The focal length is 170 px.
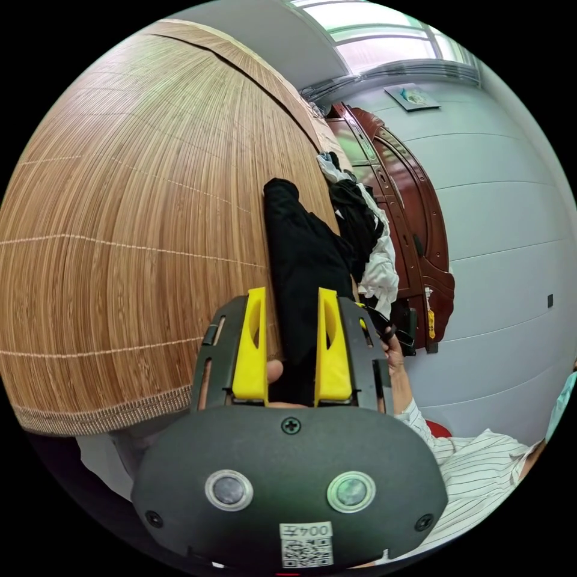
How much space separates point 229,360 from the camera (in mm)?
71

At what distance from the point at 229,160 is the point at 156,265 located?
200mm

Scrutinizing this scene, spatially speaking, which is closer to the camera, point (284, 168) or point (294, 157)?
point (284, 168)

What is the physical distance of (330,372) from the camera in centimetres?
6.8

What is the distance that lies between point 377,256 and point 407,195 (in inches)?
37.28

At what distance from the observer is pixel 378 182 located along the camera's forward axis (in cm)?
106.9

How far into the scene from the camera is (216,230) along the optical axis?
0.556ft

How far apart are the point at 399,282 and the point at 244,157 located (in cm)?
116.7

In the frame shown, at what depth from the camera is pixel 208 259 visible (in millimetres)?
157

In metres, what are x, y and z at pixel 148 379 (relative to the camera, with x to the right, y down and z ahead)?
(-0.107, 0.064, 0.090)

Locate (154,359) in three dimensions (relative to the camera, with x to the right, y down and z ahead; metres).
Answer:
(-0.104, 0.049, 0.099)

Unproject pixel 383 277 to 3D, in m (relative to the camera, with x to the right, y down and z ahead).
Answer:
(0.404, -0.071, 0.677)

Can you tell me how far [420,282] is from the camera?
0.989 meters

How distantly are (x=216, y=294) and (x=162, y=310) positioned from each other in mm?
55

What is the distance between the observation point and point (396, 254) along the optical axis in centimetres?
103.9

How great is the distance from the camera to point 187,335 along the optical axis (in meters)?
0.126

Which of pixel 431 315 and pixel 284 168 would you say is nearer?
pixel 284 168

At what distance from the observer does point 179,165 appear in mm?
132

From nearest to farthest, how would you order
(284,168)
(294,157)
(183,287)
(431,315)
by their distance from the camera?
(183,287), (284,168), (294,157), (431,315)

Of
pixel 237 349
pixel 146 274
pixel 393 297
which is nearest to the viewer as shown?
pixel 237 349

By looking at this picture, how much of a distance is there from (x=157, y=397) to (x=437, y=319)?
5.046 ft

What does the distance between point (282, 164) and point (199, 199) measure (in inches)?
11.74

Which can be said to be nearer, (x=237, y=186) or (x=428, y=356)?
(x=237, y=186)
